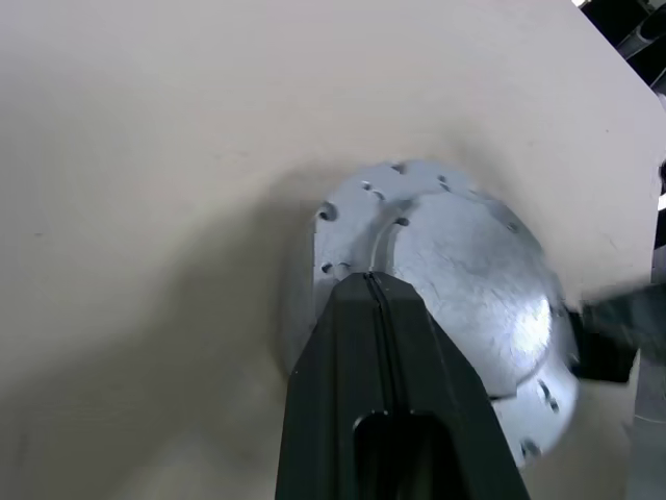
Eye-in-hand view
Is distance camera to the pale grey lid at [459, 259] smaller than 20 centimeters? -> yes
From where the camera sits, does pixel [257, 350] lie nearer than pixel [291, 176]? -> yes
Which has the lower depth value, pixel [575, 373] or pixel [460, 119]? -> pixel [575, 373]
Estimate the distance from the camera to pixel [618, 375]. (Unit: cm) Leave out the unit. -> 13.2
depth from camera for pixel [236, 216]
(Unit: cm) Leave out the unit. -> 12.8
What is the distance between the pale grey lid at [459, 259] and pixel [618, 375], measured point to point? (Unit: cm) Leave out the unit. -> 7.2
Depth reading at pixel [489, 340]? (Unit: cm) Leave out the unit. -> 10.9
